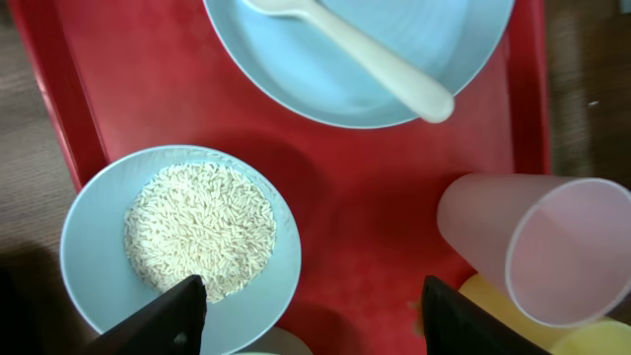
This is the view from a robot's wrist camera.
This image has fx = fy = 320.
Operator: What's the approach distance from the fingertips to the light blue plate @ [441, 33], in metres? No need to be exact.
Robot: 0.15 m in the pointing direction.
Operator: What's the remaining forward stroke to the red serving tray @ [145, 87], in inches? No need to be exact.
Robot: That'd be 5 in.
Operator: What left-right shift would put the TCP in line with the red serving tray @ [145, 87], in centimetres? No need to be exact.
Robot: My estimate is 10 cm to the left.
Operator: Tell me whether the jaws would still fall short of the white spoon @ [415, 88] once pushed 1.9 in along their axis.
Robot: Yes
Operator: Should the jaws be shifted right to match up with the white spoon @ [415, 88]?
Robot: Yes
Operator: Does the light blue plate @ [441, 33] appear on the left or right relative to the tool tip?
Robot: From what I can see, right.
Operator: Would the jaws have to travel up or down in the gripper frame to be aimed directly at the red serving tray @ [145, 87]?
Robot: Shift up.
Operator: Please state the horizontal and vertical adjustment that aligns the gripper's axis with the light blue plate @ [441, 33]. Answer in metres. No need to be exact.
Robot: Go 0.08 m to the right and 0.07 m up.
